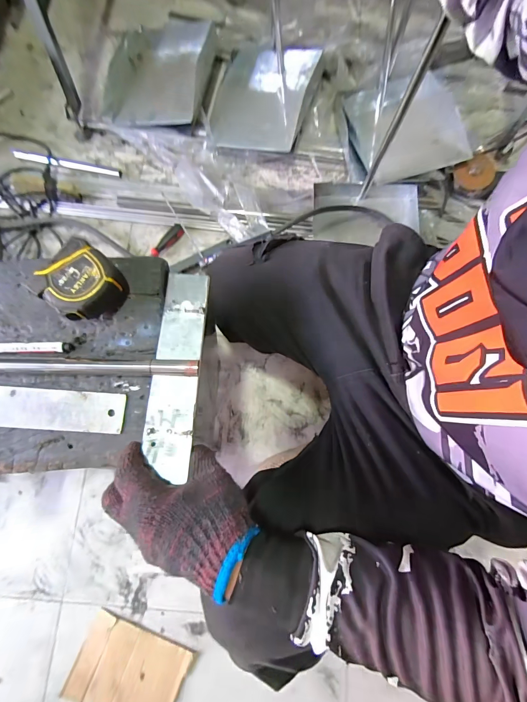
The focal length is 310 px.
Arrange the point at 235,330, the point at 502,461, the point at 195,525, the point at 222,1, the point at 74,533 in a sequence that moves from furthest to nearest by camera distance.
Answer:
1. the point at 222,1
2. the point at 74,533
3. the point at 235,330
4. the point at 195,525
5. the point at 502,461

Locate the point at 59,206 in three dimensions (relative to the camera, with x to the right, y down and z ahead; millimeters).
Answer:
(-532, -376, 820)

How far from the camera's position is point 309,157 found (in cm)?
87.8

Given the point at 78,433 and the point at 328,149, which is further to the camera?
the point at 328,149

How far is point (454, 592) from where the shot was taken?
23.7cm

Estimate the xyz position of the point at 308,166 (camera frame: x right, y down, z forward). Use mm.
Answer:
(126, -516, 881)

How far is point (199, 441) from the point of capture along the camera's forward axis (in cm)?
72.1

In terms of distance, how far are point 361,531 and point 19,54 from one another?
1.471 m

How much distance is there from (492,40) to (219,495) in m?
0.488

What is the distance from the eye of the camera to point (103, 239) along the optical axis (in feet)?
2.632

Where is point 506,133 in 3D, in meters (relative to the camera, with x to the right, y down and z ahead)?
(0.666, -0.596, 0.862)

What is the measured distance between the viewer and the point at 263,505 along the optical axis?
34.4 centimetres

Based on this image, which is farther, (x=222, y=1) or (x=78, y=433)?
(x=222, y=1)

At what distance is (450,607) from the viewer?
23.0 centimetres

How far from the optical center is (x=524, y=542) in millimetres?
346

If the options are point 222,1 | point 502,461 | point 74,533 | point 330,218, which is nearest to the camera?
point 502,461

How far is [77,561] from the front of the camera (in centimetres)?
65.6

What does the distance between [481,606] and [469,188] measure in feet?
3.003

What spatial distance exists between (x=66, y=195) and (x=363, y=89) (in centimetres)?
85.0

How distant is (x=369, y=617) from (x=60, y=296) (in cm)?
39.7

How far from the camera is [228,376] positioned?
30.09 inches

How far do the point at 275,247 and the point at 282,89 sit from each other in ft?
2.424

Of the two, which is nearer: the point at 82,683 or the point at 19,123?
the point at 82,683
